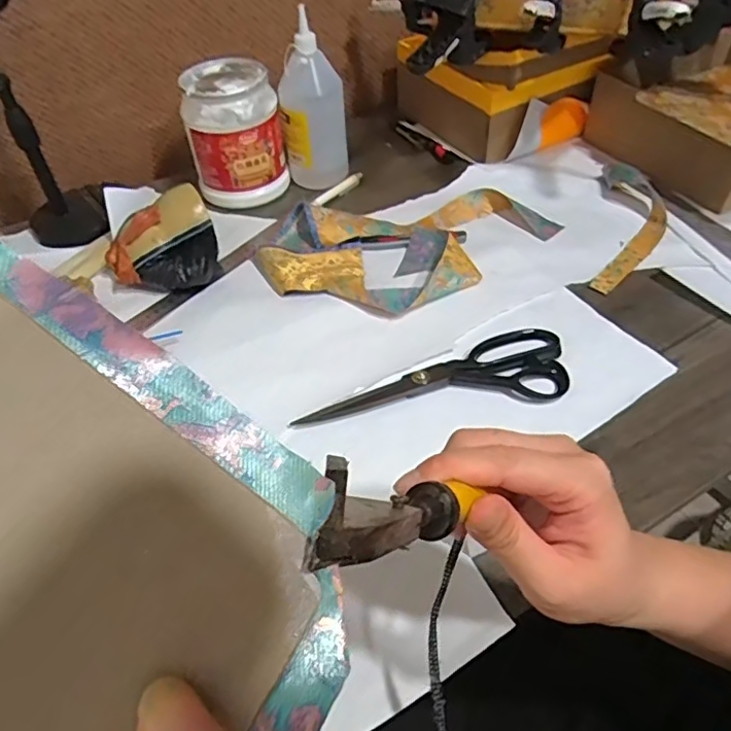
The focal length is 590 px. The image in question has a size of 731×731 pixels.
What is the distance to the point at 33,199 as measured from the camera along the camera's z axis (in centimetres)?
77.5

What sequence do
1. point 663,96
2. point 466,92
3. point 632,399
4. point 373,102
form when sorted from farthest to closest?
point 373,102 > point 466,92 > point 663,96 > point 632,399

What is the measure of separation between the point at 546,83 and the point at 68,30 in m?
0.57

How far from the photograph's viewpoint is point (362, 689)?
0.36 m

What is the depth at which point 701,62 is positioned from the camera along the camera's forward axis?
74.7 centimetres

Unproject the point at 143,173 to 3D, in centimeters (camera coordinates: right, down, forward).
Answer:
(-30.9, -26.8, 81.7)

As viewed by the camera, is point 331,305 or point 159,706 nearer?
point 159,706

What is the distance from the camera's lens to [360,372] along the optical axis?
0.54 m

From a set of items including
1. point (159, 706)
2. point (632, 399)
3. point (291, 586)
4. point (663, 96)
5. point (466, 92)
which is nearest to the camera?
point (159, 706)

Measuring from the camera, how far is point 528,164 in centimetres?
73.1

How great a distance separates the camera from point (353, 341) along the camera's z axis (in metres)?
0.56

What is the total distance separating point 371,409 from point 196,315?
21.1 cm

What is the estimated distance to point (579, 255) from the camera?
627 millimetres

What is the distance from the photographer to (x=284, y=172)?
0.72 meters

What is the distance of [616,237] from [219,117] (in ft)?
1.49

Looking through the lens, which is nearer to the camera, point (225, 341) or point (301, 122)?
point (225, 341)

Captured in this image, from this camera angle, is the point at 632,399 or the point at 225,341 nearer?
the point at 632,399

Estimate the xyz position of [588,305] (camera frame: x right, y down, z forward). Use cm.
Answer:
(21.4, -5.8, 56.1)

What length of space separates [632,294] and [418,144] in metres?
0.37

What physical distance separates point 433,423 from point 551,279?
0.23 m

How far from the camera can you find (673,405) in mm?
482

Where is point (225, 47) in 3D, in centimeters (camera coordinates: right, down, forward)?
(-18.0, -41.0, 75.6)
